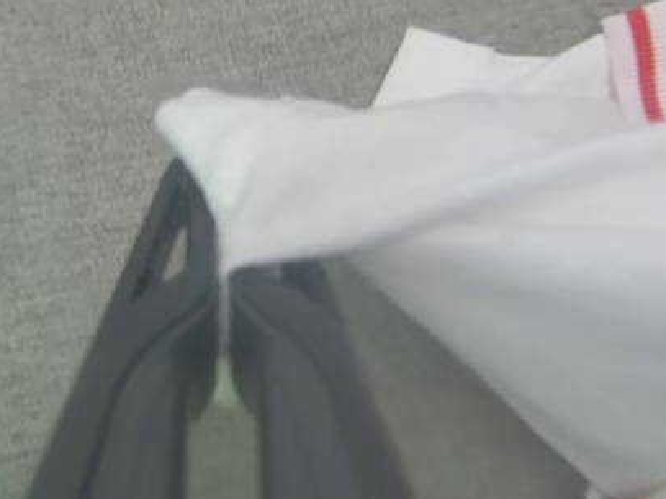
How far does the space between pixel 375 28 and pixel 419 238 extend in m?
0.09

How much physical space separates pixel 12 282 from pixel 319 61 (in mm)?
75

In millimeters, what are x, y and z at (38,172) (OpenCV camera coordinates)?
(-56, -15, 149)

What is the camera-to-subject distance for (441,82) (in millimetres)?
168

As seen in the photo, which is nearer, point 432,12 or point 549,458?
point 549,458

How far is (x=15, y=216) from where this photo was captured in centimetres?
14.6

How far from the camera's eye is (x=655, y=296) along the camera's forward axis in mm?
105

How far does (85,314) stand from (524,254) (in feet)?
0.26

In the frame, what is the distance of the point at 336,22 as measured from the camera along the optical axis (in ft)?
0.56

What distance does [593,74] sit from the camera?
0.562ft

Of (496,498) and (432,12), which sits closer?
(496,498)

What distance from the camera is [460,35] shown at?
0.17 m

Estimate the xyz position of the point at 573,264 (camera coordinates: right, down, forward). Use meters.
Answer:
(0.029, 0.001, 0.102)

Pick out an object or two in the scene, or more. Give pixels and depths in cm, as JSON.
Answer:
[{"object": "white sleeve", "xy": [648, 274], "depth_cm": 10.3}]

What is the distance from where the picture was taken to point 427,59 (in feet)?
0.56

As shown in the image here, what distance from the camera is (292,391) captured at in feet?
0.24
